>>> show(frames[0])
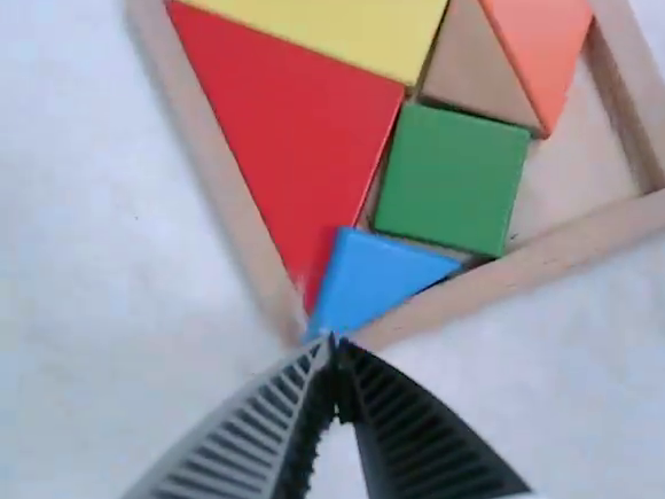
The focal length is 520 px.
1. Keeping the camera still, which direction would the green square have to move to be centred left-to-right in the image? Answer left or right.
left
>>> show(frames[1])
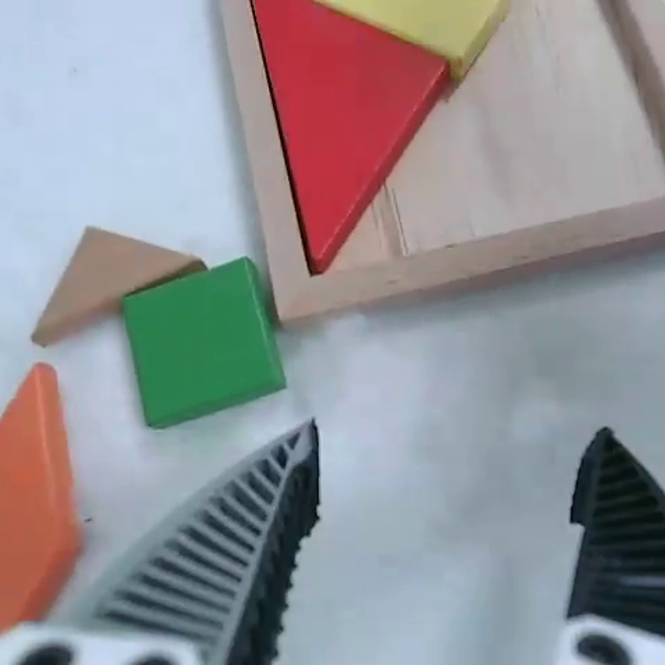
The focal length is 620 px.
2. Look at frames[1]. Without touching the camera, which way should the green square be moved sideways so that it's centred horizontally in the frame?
right
